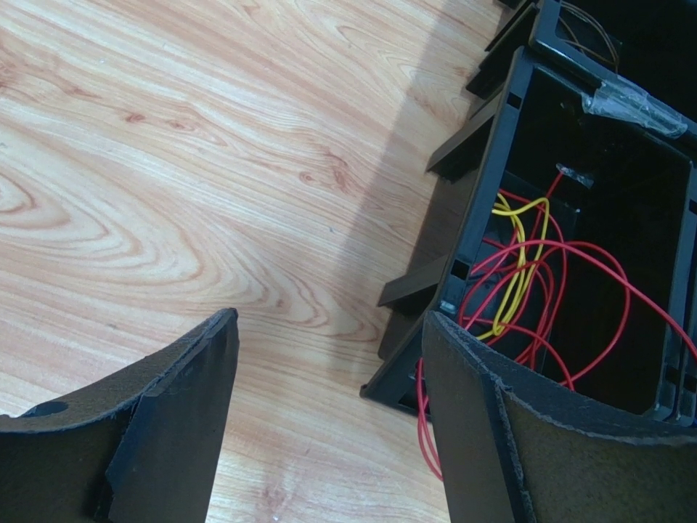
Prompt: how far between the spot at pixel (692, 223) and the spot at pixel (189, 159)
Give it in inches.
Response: about 10.2 in

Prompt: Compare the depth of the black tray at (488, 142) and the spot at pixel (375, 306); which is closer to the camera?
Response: the black tray at (488, 142)

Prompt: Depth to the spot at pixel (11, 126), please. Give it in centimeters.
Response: about 22.6 cm

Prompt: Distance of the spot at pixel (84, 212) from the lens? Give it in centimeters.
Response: about 22.7 cm

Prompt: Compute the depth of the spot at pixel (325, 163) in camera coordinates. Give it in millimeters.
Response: about 274 mm

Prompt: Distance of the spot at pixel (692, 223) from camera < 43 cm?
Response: yes

